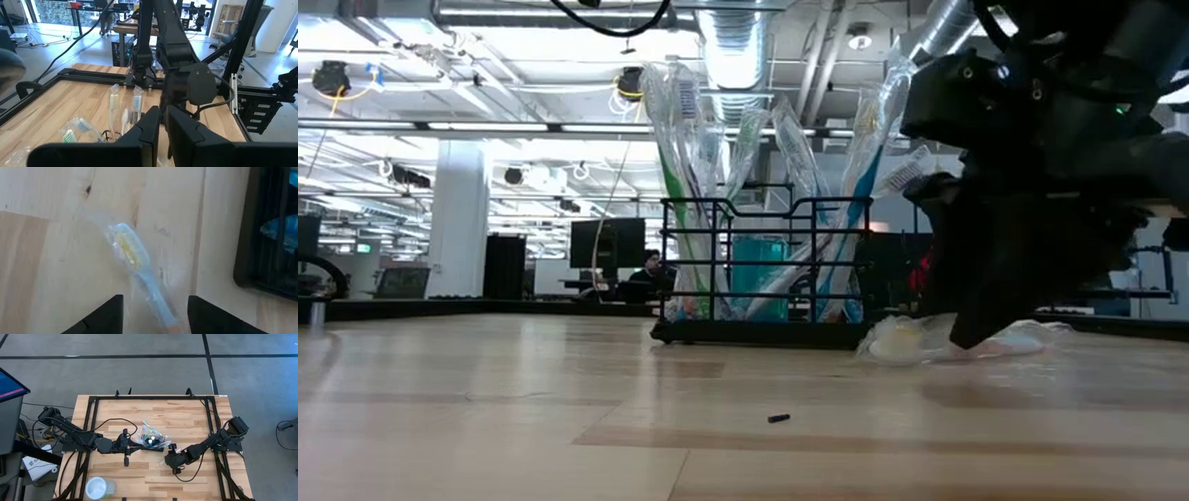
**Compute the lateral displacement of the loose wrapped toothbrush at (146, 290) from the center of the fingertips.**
left 0.5 cm

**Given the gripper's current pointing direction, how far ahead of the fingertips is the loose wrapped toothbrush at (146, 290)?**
roughly 1.7 cm

